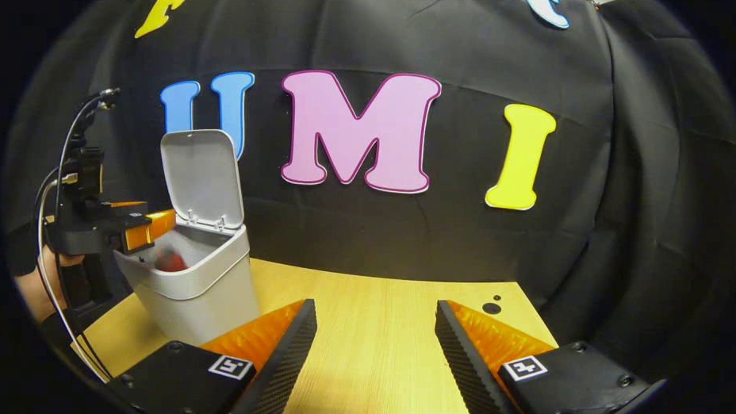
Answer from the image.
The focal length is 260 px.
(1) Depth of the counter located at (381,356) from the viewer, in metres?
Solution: Roughly 0.431 metres from the viewpoint.
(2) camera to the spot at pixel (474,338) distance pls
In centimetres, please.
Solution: Estimated at 9.7 centimetres.
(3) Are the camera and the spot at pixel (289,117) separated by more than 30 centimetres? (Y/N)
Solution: Y
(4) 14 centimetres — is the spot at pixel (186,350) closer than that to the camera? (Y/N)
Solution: Y
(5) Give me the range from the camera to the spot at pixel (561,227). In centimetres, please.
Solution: Maybe 59.1 centimetres.
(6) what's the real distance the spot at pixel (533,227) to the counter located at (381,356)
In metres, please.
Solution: 0.544 metres
